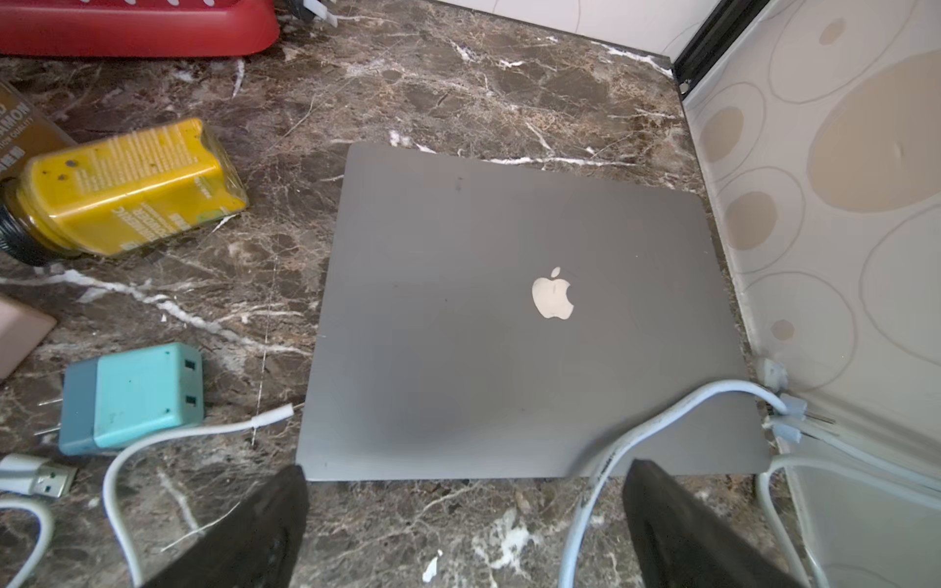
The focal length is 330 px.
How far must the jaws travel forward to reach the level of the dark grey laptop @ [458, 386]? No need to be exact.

10 centimeters

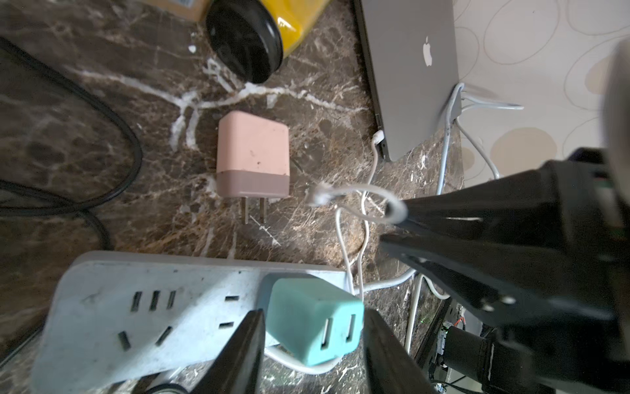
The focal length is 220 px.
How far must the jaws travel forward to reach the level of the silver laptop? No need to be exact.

28 centimeters

